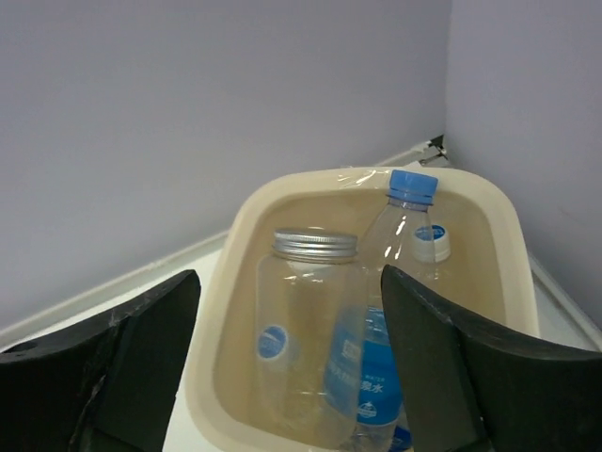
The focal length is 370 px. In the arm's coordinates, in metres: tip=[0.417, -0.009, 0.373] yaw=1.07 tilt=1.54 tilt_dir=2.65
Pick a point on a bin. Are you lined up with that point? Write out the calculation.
Bin: at (235, 311)
Where the gripper would land, going straight down: (345, 368)
Offset right in the picture: about -0.075 m
Offset up in the picture: about 0.042 m
Picture right, in the arm's axes = (cos(yaw), sin(yaw)) = (cos(1.07), sin(1.07)) = (0.480, 0.877)
Picture up, in the arm's axes = (-sin(yaw), cos(yaw)) = (-0.877, 0.480)
Move = offset right * picture right + offset up * picture up = -0.075 * (0.480, 0.877) + 0.042 * (-0.877, 0.480) = (-0.073, -0.046) m
New position = tip + move = (0.417, -0.009) + (-0.073, -0.046) = (0.344, -0.055) m
Distance to move = sqrt((-0.073)^2 + (-0.046)^2) = 0.086 m
Lined up (within 0.02 m)? 0.086 >= 0.02, so no
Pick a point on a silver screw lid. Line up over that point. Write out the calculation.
Silver screw lid: at (315, 246)
Where the gripper would land, going straight down: (345, 368)
Offset right in the picture: about -0.014 m
Offset up in the picture: about 0.089 m
Picture right, in the arm's axes = (cos(yaw), sin(yaw)) = (cos(1.07), sin(1.07)) = (0.480, 0.877)
Picture up, in the arm's axes = (-sin(yaw), cos(yaw)) = (-0.877, 0.480)
Move = offset right * picture right + offset up * picture up = -0.014 * (0.480, 0.877) + 0.089 * (-0.877, 0.480) = (-0.085, 0.030) m
New position = tip + move = (0.417, -0.009) + (-0.085, 0.030) = (0.332, 0.021) m
Distance to move = sqrt((-0.085)^2 + 0.030^2) = 0.090 m
Lined up before moving (within 0.02 m)? 0.090 >= 0.02, so no
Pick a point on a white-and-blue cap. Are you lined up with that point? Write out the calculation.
White-and-blue cap: at (431, 241)
Where the gripper would land, going straight down: (345, 368)
Offset right in the picture: about 0.070 m
Offset up in the picture: about 0.080 m
Picture right, in the arm's axes = (cos(yaw), sin(yaw)) = (cos(1.07), sin(1.07)) = (0.480, 0.877)
Picture up, in the arm's axes = (-sin(yaw), cos(yaw)) = (-0.877, 0.480)
Move = offset right * picture right + offset up * picture up = 0.070 * (0.480, 0.877) + 0.080 * (-0.877, 0.480) = (-0.037, 0.100) m
New position = tip + move = (0.417, -0.009) + (-0.037, 0.100) = (0.380, 0.091) m
Distance to move = sqrt((-0.037)^2 + 0.100^2) = 0.107 m
Lined up (within 0.02 m)? 0.107 >= 0.02, so no
